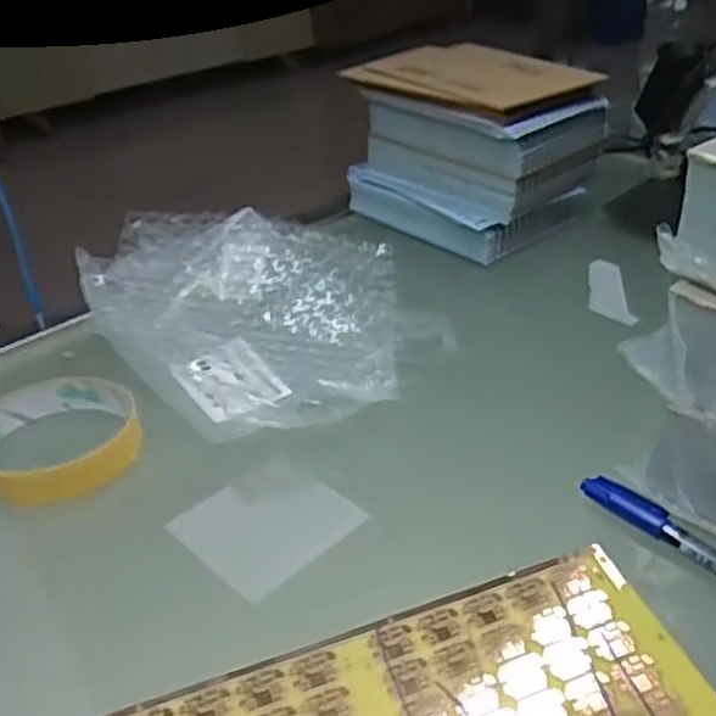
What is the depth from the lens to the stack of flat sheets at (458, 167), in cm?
65.5
